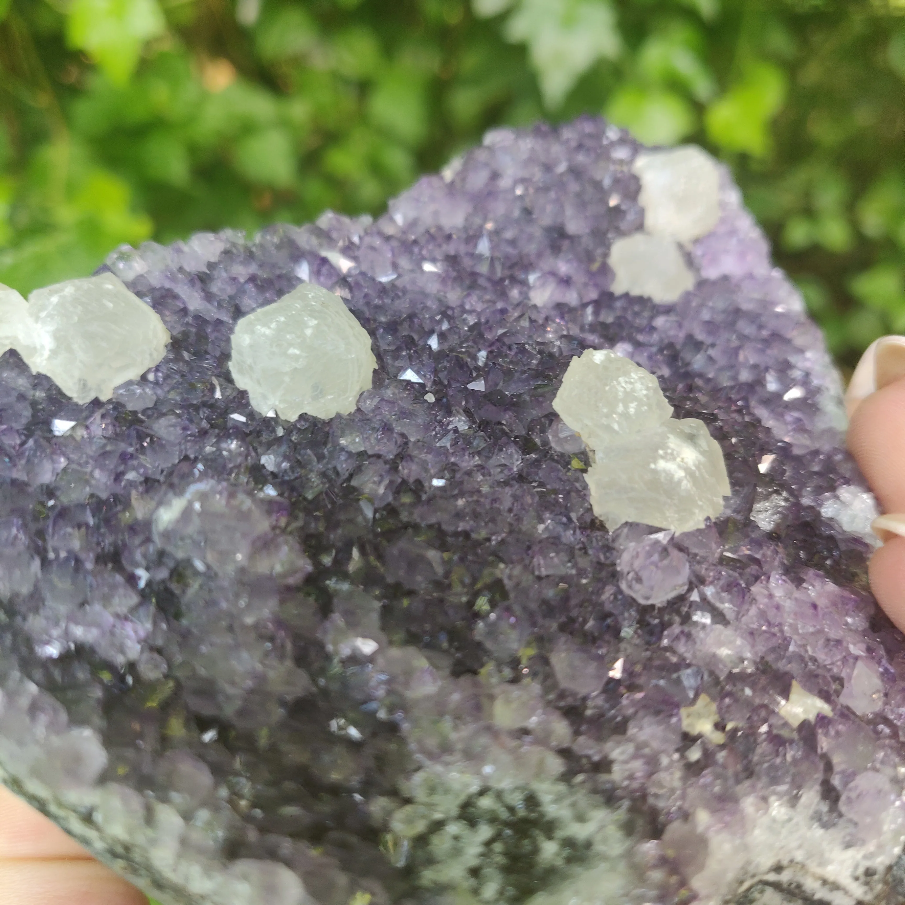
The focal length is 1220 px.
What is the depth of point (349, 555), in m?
0.23
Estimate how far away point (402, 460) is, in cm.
23.3
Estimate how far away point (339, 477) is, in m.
0.23
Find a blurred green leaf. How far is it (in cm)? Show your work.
Pixel: (748, 110)
Edges: (723, 149), (776, 65)
Span in the image = sqrt((776 - 723)^2 + (149 - 65)^2) = 99 px
Real span ≈ 4.0 cm
Depth = focal length * real span / span in the image = 1220 * 4.0 / 99 = 49.3 cm
